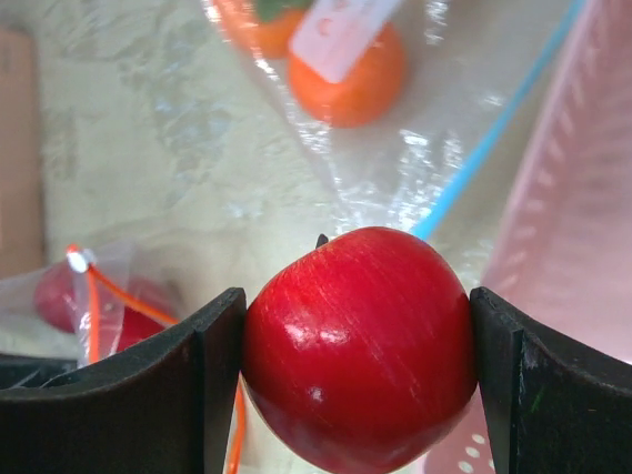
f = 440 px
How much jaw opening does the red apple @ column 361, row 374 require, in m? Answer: ~0.069 metres
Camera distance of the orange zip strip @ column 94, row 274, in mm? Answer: ~317 millimetres
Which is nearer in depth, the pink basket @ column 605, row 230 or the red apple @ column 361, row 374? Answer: the red apple
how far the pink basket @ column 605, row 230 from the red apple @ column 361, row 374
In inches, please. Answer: ~8.1 inches
